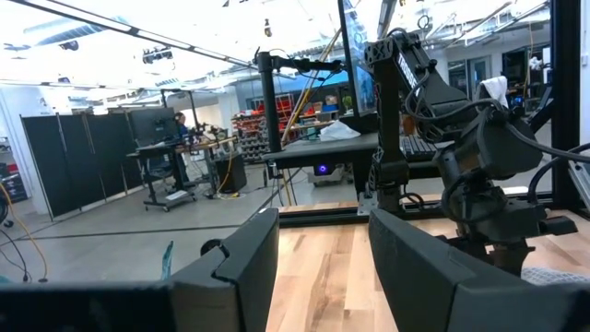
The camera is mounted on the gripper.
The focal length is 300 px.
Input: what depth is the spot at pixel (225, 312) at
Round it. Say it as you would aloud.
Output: Five centimetres
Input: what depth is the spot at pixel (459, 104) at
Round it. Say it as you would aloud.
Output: Thirty-six centimetres
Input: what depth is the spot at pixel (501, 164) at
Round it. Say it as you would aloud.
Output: Thirty centimetres
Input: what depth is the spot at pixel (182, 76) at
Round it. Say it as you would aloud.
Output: Five hundred ten centimetres
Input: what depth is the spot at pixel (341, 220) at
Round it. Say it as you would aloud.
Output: Eighty-five centimetres
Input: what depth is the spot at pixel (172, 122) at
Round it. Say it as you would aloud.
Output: Four hundred sixty-eight centimetres
